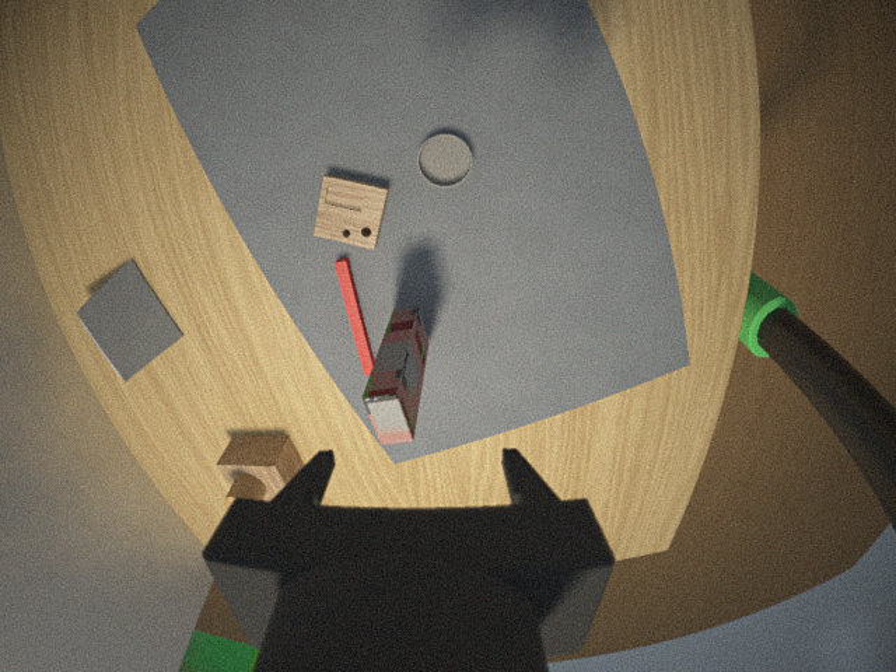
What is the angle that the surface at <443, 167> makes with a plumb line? 90 deg.
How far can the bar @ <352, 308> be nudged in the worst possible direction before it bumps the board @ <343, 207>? 2 centimeters.
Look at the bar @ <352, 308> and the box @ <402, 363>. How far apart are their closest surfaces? 4 centimeters.
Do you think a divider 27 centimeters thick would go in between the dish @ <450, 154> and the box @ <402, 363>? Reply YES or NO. NO.
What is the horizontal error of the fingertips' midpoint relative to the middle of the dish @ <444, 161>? 9 centimeters.
